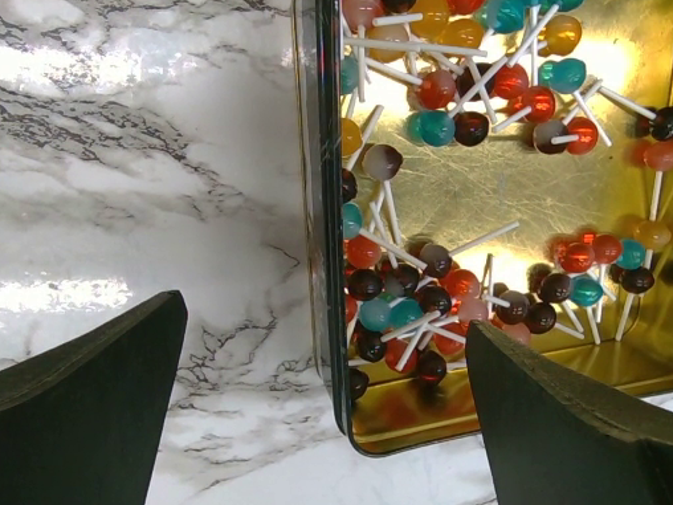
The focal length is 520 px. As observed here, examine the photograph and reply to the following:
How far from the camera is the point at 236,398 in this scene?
224 millimetres

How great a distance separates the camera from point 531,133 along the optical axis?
220 mm

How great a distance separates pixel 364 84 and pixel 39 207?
0.412 feet

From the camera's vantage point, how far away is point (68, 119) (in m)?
0.180

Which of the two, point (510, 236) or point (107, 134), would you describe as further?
point (510, 236)

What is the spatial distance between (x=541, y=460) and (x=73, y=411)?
0.280ft

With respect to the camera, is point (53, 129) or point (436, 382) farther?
point (436, 382)

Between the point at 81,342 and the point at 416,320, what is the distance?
13.3 cm

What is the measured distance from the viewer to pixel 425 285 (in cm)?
22.1

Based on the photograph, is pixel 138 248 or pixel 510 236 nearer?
pixel 138 248

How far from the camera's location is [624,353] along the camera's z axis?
251 mm

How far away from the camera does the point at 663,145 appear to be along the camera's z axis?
22.9 centimetres

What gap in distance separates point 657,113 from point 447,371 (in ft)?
0.480

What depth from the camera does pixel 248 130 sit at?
19.6 cm

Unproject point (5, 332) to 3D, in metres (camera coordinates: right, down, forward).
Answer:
(-0.124, 0.030, 0.193)

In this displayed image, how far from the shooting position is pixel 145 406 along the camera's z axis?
12.6 centimetres

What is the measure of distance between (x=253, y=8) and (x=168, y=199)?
0.246 feet

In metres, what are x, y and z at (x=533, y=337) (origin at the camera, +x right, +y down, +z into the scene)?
(0.095, 0.041, 0.248)

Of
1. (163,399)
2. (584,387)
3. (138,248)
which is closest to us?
(584,387)

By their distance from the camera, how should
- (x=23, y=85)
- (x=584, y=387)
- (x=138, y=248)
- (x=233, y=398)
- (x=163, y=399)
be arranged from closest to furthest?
(x=584, y=387) < (x=163, y=399) < (x=23, y=85) < (x=138, y=248) < (x=233, y=398)

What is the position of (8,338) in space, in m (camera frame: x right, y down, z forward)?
(-0.124, 0.033, 0.194)

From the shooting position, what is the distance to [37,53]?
0.567 ft

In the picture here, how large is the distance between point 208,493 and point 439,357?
0.402ft
